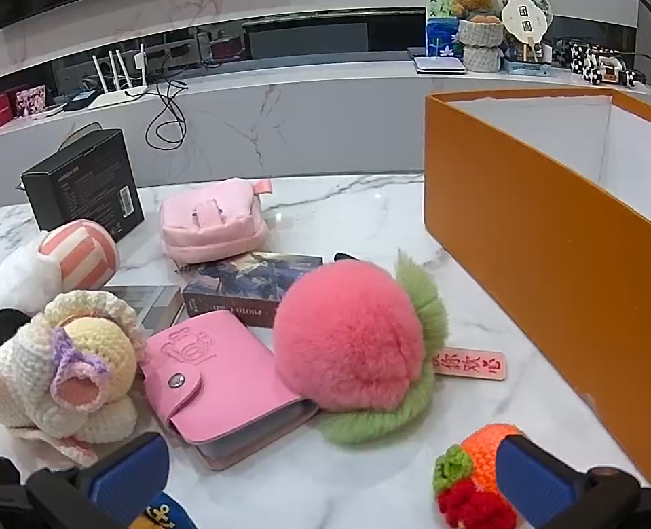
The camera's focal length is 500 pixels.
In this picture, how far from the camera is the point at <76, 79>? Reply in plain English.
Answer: Maybe 1.685 m.
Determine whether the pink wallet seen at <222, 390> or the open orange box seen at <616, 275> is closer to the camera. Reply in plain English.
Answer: The open orange box sits closer.
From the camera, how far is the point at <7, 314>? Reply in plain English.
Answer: Looks like 0.287 m.
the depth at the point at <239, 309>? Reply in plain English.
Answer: Looks like 0.335 m.
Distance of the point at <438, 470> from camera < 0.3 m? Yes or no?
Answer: Yes
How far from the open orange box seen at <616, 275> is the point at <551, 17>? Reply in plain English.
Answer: 1.572 m
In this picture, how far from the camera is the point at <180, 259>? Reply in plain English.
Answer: Approximately 0.366 m.
